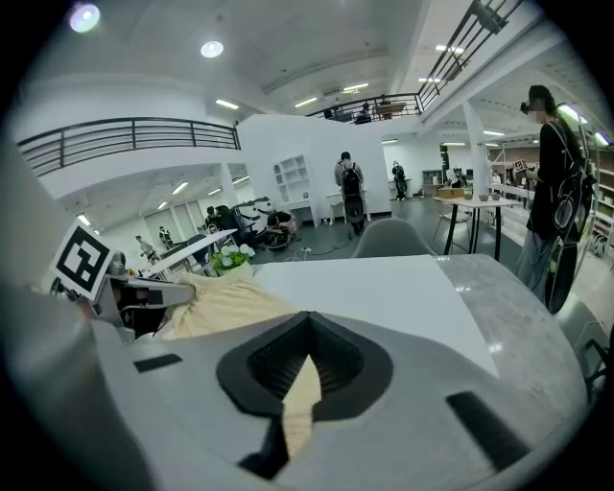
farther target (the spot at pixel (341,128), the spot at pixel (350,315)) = The spot at pixel (341,128)
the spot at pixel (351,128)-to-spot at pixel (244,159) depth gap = 1.28 meters
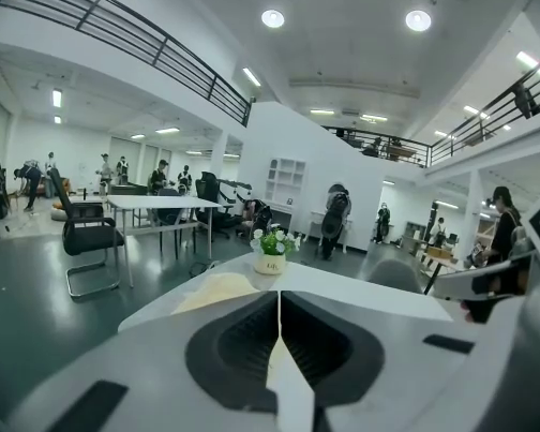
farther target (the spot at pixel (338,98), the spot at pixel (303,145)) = The spot at pixel (338,98)
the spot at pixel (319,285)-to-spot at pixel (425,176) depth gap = 3.35 meters
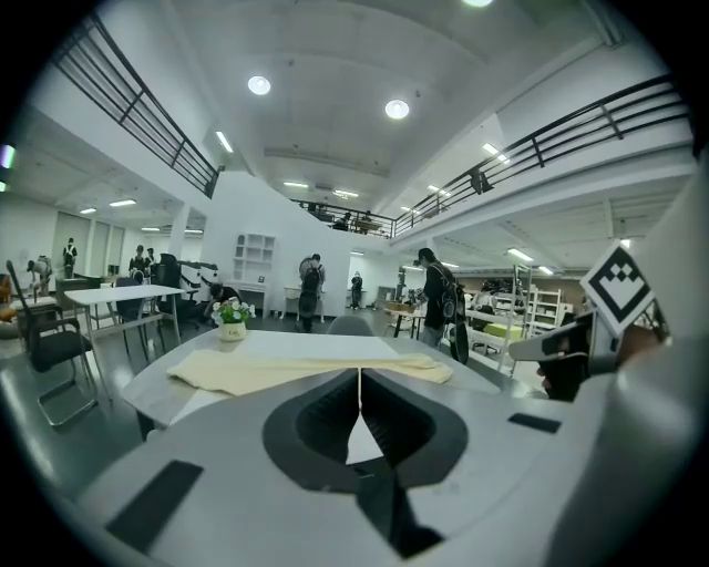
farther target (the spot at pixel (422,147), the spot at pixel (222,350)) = The spot at pixel (422,147)
